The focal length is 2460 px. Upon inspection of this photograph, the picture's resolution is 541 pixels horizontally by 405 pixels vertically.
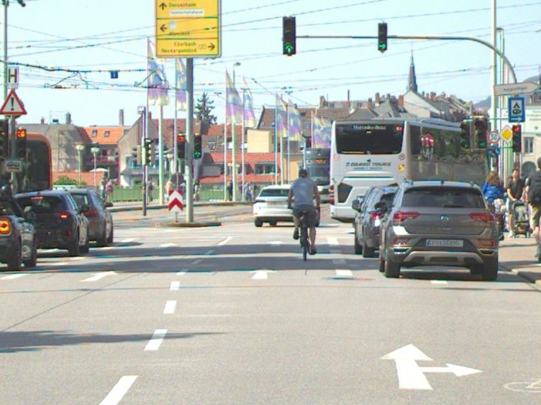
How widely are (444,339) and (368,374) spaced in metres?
4.56

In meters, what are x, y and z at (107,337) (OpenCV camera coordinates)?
(-1.52, 1.25, 22.99)

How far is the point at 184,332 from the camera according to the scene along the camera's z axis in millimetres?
23655

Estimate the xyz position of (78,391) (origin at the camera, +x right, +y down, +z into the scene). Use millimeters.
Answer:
(-1363, 1333, 17469)

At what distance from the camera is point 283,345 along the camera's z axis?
2201cm

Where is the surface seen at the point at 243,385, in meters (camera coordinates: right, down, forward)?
(-0.20, 1.32, 17.84)

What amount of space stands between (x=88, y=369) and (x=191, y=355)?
1682 mm

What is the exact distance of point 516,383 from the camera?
18.5 m

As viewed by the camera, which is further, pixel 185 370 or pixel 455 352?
pixel 455 352

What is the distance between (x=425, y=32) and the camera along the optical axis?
72.9m

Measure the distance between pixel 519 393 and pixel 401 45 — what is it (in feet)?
181

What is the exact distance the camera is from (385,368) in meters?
19.6

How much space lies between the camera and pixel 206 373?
18590 mm

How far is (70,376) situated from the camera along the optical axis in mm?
18616

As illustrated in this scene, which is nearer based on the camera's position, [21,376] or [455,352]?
[21,376]

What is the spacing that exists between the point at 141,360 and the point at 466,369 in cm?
266

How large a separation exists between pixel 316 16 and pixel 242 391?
5582 centimetres

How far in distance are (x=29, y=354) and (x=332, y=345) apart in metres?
2.81

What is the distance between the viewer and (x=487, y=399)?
1708cm

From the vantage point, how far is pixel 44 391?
17527mm
